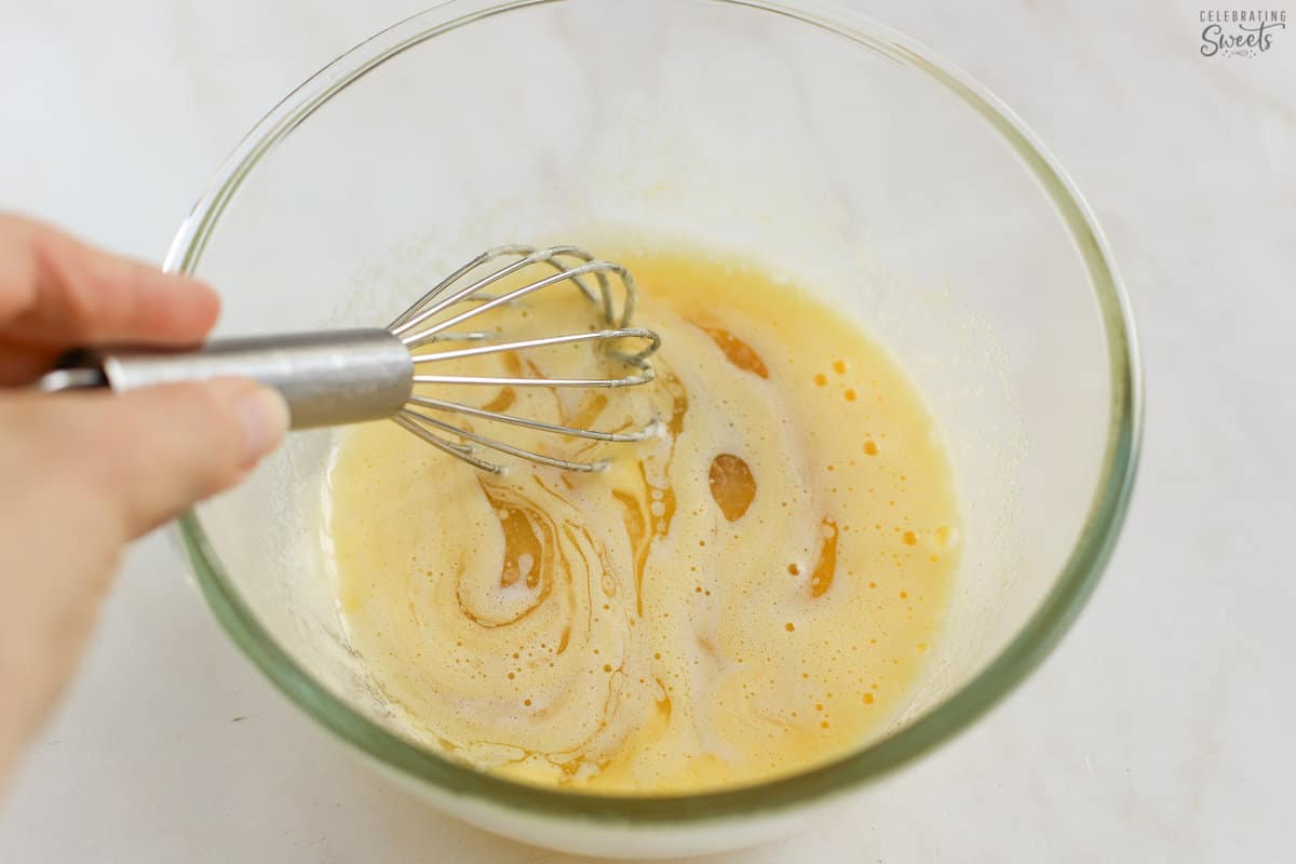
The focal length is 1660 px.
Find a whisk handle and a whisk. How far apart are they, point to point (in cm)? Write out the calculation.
Whisk handle: at (273, 363), depth ≈ 35.1 cm
Whisk: at (409, 361), depth ≈ 38.2 cm
Gap in the image plane ≈ 2.4 cm
Depth gap = 38.2 − 35.1 = 3.1 cm
Straight-line distance = √(gap in the image plane² + depth gap²) = √(2.4² + 3.1²) = 3.9 cm
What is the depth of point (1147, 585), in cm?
49.3
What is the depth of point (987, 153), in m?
0.48
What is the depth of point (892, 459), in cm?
52.3
